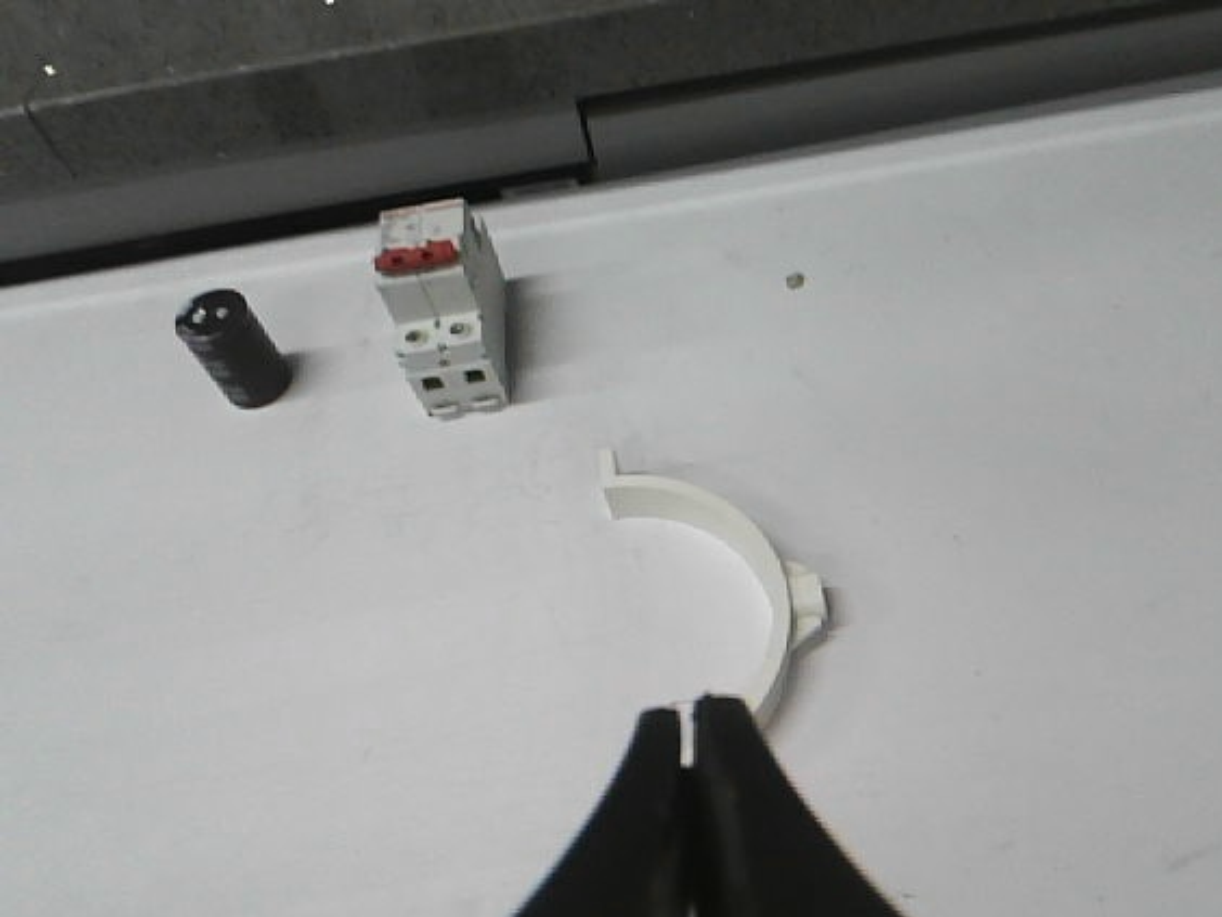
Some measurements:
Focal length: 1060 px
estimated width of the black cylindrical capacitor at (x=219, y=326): 27 mm
